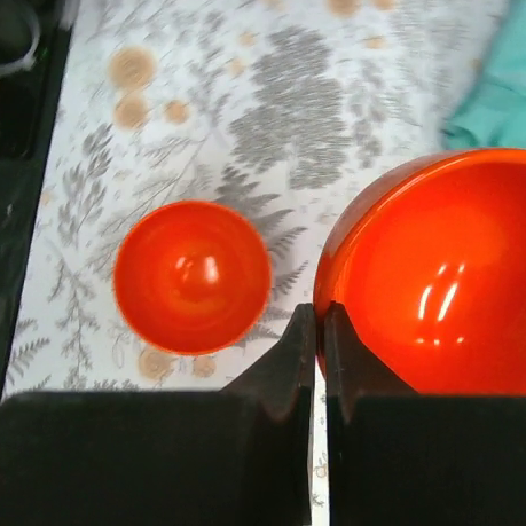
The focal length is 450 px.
breadth of the red-orange bowl seen at x=193, y=263 (centimetres): 11.2
the red-orange bowl seen at x=193, y=263 depth from viewpoint (centimetres): 35.2
